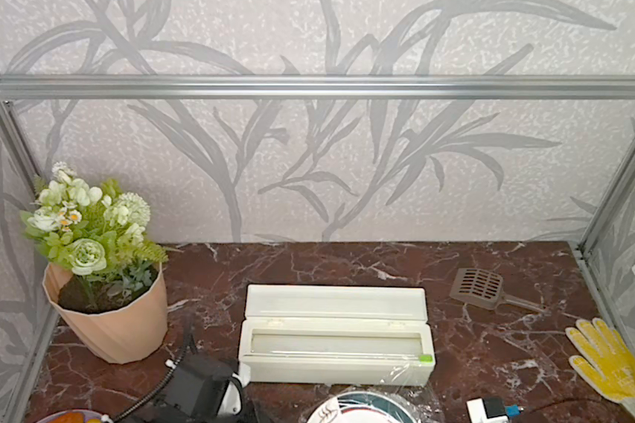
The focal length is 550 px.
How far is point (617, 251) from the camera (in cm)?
118.1
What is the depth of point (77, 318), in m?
0.890
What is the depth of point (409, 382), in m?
0.826
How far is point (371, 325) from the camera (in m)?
1.001
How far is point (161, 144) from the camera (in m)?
1.075
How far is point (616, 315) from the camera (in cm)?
116.1
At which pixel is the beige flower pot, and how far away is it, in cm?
(134, 331), 93.2 cm
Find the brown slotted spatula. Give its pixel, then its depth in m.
(483, 289), 1.122 m
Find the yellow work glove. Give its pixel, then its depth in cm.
(610, 369), 102.4 cm
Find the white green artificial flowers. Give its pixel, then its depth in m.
(91, 235), 0.856 m
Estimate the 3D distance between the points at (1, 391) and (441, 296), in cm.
88.5
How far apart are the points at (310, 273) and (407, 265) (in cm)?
21.7
